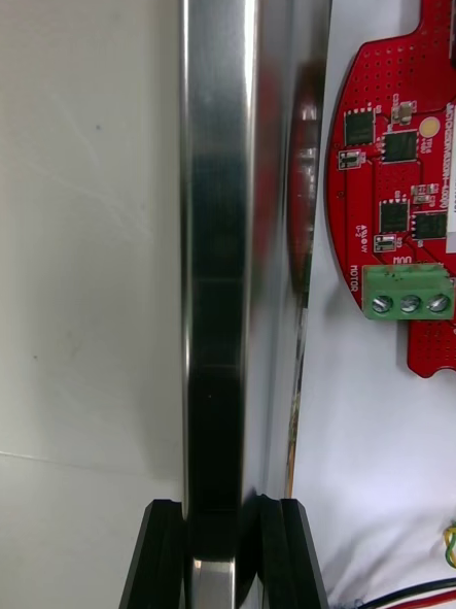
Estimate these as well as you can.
The round red circuit board near <412, 201> is at a depth of 9 centimetres.
The point at <414, 226> sits 9 centimetres from the camera.
The distance of the round red circuit board near <412, 201> from the point at <413, 466> is about 7 centimetres.
Of the point at <316, 530> and the point at <133, 15>, the one nearer the lens is the point at <133, 15>.
Between the point at <322, 206> and the point at <412, 591>, the lens is nearest to the point at <322, 206>.
Looking through the camera, the point at <121, 291> is about 10 centimetres away.
From the viewpoint of this photo, the point at <413, 466> is 11 centimetres away.
